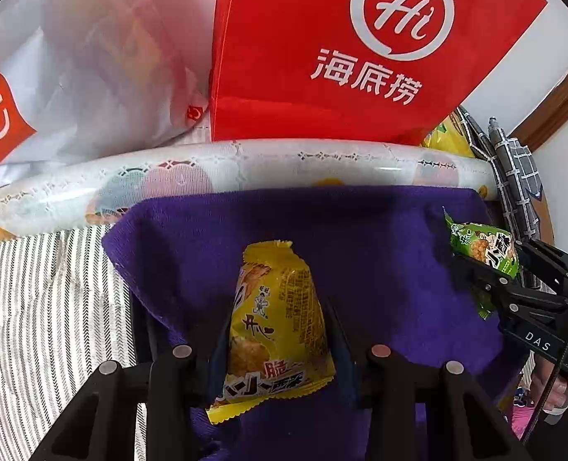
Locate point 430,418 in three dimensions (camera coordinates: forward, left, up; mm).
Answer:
(53, -46, -58)

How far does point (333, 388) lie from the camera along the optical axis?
133mm

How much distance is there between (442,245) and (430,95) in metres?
0.14

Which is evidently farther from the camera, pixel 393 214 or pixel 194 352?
pixel 393 214

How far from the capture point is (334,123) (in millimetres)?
198

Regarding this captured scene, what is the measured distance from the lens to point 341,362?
0.08 meters

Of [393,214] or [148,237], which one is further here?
[393,214]

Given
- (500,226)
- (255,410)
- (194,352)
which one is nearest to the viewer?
(194,352)

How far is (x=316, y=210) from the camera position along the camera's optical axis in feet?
0.55

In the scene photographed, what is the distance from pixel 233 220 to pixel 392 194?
0.12m

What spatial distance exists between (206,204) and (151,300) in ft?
0.20

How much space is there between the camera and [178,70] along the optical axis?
0.16 meters

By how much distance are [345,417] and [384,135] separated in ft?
0.76

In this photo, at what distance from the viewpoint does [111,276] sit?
0.13 metres

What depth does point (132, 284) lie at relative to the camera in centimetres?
10.4

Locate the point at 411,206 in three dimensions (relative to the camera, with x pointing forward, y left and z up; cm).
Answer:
(19.9, -10.9, 2.2)

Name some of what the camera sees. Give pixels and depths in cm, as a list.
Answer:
- purple towel (368, 249): 18.4 cm

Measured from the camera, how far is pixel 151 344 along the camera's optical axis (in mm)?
103
